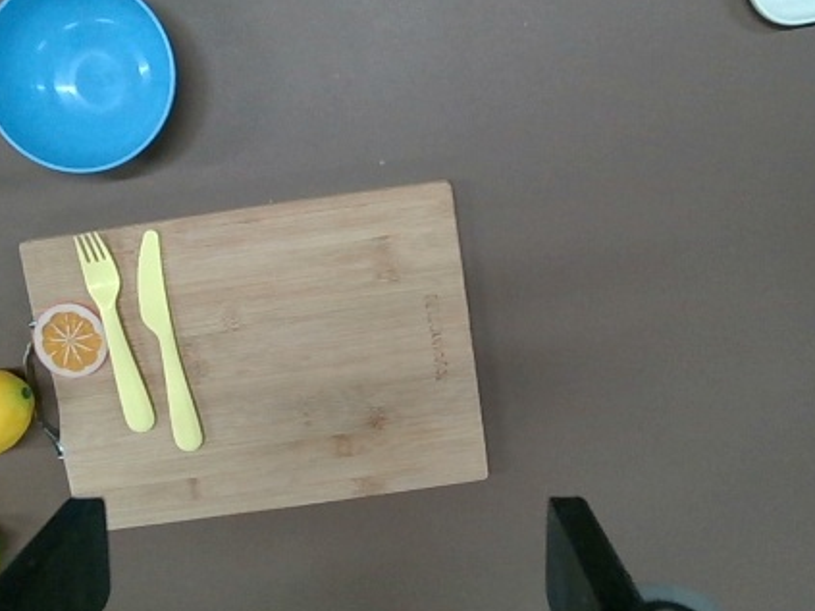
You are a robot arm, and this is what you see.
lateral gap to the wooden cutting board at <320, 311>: 0.032 m left
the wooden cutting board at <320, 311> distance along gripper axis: 0.401 m
